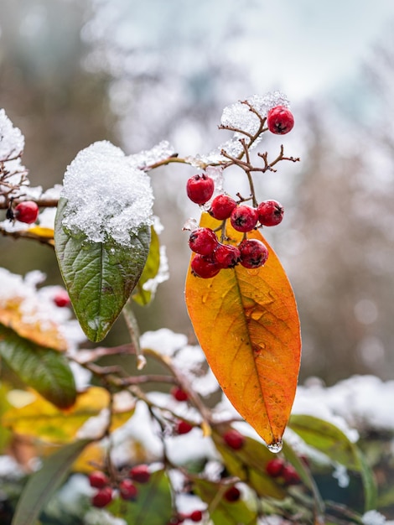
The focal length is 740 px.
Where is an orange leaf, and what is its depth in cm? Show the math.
Pixel: (249, 336)
Endpoints: (207, 214), (277, 447)
Apparent span = √((277 - 207)² + (447 - 214)²) = 243 px
Actual span ≈ 6.8 cm
Distance from the camera = focal length · actual span / apparent span = 740 · 6.8 / 243 = 20.7 cm
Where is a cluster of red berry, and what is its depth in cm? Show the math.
Pixel: (236, 216)
Endpoints: (208, 277), (282, 106)
Apparent span = √((282 - 208)² + (277 - 106)²) = 186 px
Actual span ≈ 5.0 cm
Distance from the camera = focal length · actual span / apparent span = 740 · 5.0 / 186 = 19.9 cm
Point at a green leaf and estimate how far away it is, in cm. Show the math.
Pixel: (98, 274)
Endpoints: (66, 200), (103, 338)
Apparent span = √((103 - 66)² + (338 - 200)²) = 143 px
Actual span ≈ 3.6 cm
Distance from the camera = focal length · actual span / apparent span = 740 · 3.6 / 143 = 18.6 cm
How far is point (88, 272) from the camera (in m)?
0.18
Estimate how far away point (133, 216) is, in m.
0.19
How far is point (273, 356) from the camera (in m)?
0.20
